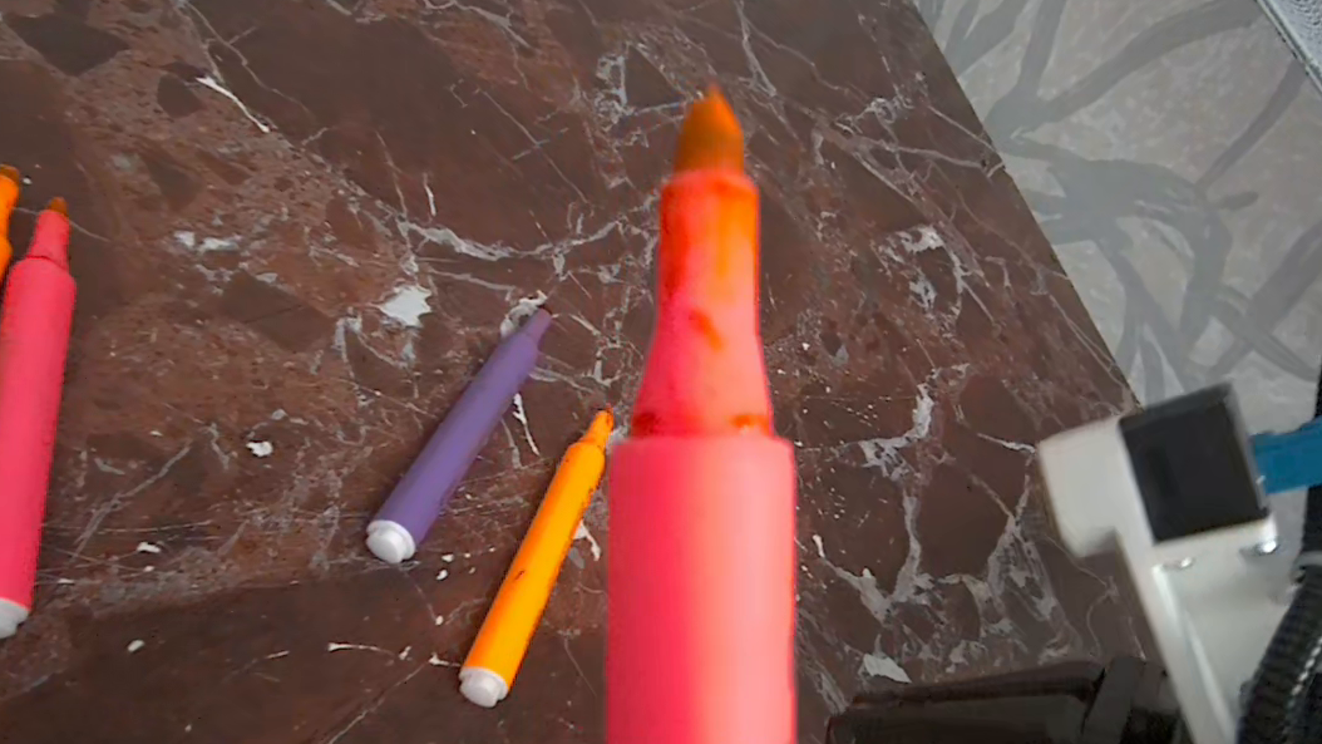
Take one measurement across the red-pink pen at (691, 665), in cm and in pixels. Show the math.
Real size ≈ 1.5 cm
Opposite edges: (606, 665), (796, 666)
Size in pixels = √((796 − 606)² + (666 − 665)²) = 190 px
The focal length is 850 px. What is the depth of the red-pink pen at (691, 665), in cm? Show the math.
Depth = focal length × real size / size in pixels = 850 × 1.5 / 190 = 6.7 cm
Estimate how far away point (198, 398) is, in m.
0.256
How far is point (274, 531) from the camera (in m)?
0.253
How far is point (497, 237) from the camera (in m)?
0.352
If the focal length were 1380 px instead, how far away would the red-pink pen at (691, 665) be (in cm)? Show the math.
Depth = focal length × real size / size in pixels = 1380 × 1.5 / 190 = 10.9 cm
